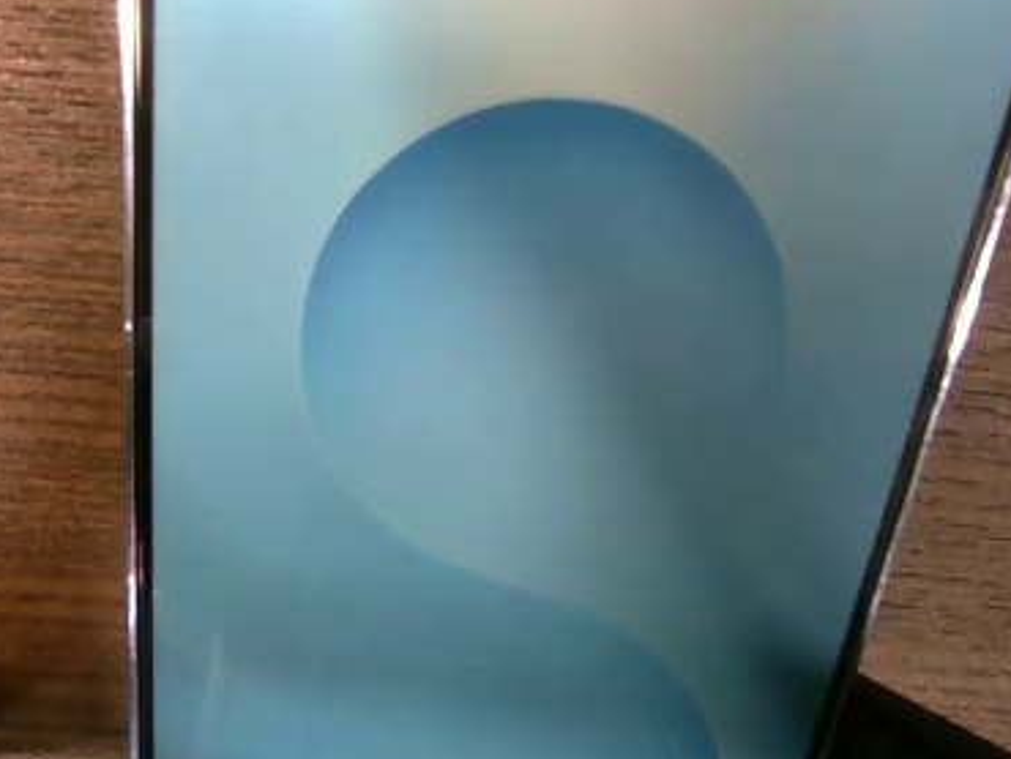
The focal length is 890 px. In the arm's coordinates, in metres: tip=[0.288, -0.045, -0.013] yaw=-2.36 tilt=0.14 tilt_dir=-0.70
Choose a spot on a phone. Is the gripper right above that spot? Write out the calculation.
Phone: at (575, 162)
Going straight down, the gripper lands at: (370, 719)
Error right in the picture ≈ 0.016 m
Error up in the picture ≈ 0.059 m
Picture right, in the arm's axes = (cos(yaw), sin(yaw)) = (cos(-2.36), sin(-2.36)) = (-0.710, -0.704)
Picture up, in the arm's axes = (-sin(yaw), cos(yaw)) = (0.704, -0.710)
Move = error right · picture right + error up · picture up = 0.016 · (-0.710, -0.704) + 0.059 · (0.704, -0.710) = (0.030, -0.053) m
Goal = tip + move = (0.288, -0.045) + (0.030, -0.053) = (0.318, -0.098) m
Length of the move = √(0.030² + (-0.053)²) = 0.061 m
Lined up (within 0.02 m)? 0.061 ≥ 0.02, so no
